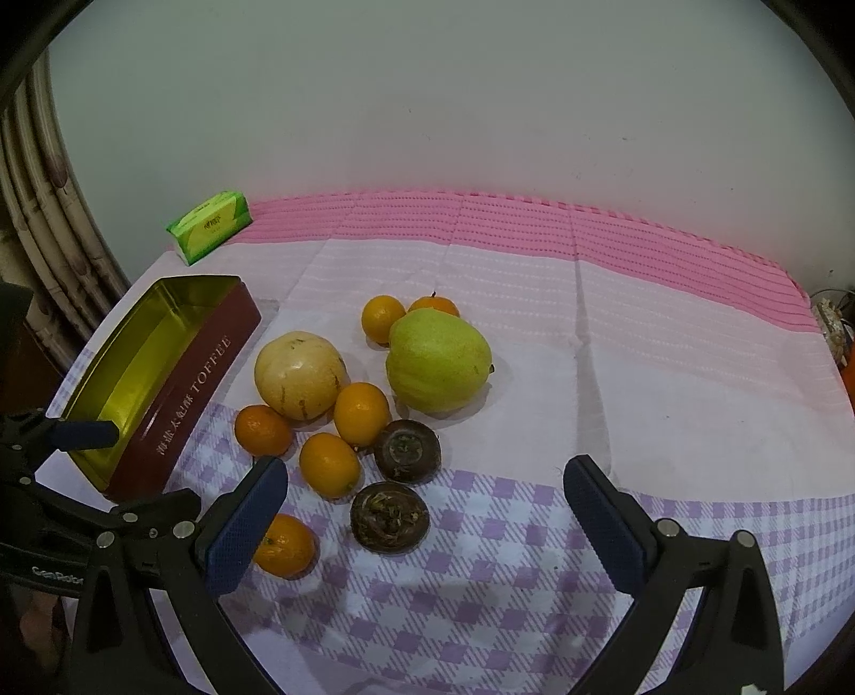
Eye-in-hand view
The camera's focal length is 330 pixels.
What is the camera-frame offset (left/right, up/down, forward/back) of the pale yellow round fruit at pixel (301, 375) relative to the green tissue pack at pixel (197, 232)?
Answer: Right: 10.6 inches, down: 8.0 inches and back: 7.4 inches
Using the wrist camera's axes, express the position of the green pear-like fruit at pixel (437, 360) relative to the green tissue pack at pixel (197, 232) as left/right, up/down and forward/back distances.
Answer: Right: 13.9 inches, down: 7.7 inches and back: 8.0 inches
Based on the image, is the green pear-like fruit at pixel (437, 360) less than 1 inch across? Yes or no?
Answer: No
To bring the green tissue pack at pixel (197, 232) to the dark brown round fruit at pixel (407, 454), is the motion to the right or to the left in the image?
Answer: Right
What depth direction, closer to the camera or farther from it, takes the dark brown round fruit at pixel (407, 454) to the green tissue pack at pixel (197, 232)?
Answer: Farther
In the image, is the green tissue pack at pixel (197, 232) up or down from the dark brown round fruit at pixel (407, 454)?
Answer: Up
